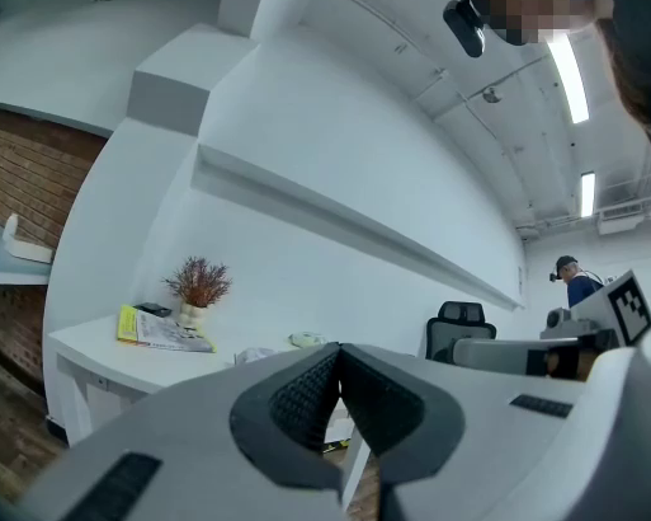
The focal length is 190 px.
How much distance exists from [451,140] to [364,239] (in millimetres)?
2028

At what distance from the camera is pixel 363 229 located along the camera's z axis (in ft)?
4.131

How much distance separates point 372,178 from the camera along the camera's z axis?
113.3 centimetres

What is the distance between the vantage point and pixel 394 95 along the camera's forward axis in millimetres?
1451

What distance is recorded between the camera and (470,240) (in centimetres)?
169.0

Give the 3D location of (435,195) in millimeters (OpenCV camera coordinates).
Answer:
(970, -571, 1469)

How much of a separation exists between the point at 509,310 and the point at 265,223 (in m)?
4.282

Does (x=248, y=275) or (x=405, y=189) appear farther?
(x=405, y=189)

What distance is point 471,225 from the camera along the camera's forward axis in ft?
5.743

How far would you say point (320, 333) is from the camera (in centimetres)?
103.6

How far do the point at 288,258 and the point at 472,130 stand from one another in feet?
8.600

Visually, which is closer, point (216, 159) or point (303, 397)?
point (303, 397)

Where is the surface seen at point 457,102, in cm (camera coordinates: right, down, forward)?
(142.9, -172.4, 142.0)

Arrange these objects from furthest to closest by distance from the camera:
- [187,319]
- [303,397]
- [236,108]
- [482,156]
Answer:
[482,156] > [236,108] > [187,319] > [303,397]

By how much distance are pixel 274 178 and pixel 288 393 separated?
0.977 metres

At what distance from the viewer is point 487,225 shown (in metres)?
2.038

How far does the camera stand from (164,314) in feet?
2.049

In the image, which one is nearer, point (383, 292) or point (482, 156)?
point (383, 292)

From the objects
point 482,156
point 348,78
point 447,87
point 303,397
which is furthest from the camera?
point 482,156

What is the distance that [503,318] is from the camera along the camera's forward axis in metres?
2.467

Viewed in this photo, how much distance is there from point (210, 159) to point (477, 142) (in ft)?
9.549

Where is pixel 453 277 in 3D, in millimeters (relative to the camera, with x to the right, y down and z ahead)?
(1309, 193, 1727)

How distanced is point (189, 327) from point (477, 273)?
235.7cm
